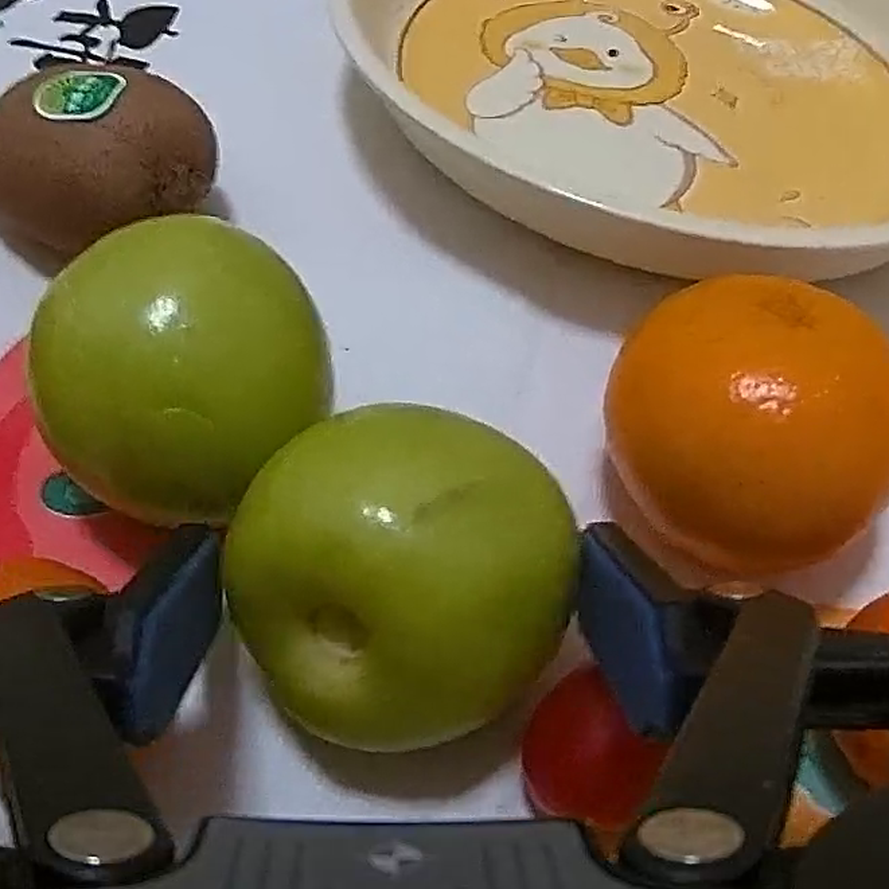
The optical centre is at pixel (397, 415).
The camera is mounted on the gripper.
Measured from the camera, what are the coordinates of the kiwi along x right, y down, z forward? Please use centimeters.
(-6.6, -3.6, 21.3)
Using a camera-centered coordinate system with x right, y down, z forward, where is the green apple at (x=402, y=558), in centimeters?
(0.2, 3.0, 12.1)
